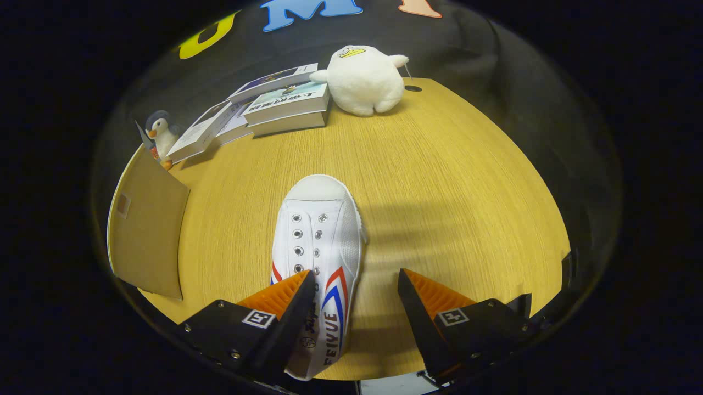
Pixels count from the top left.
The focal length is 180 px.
Checking the spot at pixel (348,106) against the spot at pixel (461,303), the one with less depth is the spot at pixel (461,303).
In terms of distance to the camera, between the spot at pixel (470,181) and the spot at pixel (312,328) the larger belongs to the spot at pixel (470,181).
Along the optical axis, the spot at pixel (475,159) lies beyond the spot at pixel (324,184) by 55 mm.
The distance between the lens and the spot at pixel (471,239) is 176 mm.
